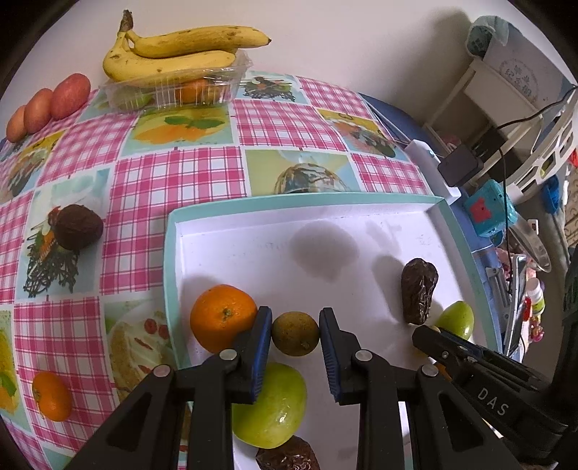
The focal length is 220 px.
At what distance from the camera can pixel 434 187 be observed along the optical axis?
27.0 centimetres

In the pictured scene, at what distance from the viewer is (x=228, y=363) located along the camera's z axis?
70 millimetres

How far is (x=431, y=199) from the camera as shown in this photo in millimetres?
215

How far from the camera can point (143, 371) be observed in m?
0.101

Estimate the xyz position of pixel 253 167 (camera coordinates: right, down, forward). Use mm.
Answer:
(-34, -75, 179)

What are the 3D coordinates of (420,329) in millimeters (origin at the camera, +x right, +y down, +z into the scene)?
(96, 56, 140)

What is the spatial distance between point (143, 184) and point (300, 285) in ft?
0.493

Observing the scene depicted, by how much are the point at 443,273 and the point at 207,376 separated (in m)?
0.244

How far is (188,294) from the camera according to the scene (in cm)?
12.8

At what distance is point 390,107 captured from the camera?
0.392 m

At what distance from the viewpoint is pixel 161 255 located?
134 millimetres

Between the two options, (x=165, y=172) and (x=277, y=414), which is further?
(x=165, y=172)

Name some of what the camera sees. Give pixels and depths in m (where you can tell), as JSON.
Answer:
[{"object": "small brown-green round fruit", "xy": [295, 333], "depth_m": 0.105}, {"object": "green fruit", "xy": [270, 407], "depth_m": 0.085}, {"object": "dark round fruit", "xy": [78, 227]}, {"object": "white tray", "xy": [170, 250], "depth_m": 0.114}]

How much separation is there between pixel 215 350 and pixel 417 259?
164 millimetres

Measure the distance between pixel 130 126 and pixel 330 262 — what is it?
253 mm

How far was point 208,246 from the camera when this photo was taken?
14.4 cm

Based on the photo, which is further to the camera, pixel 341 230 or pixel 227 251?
pixel 341 230

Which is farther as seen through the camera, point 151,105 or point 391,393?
point 151,105
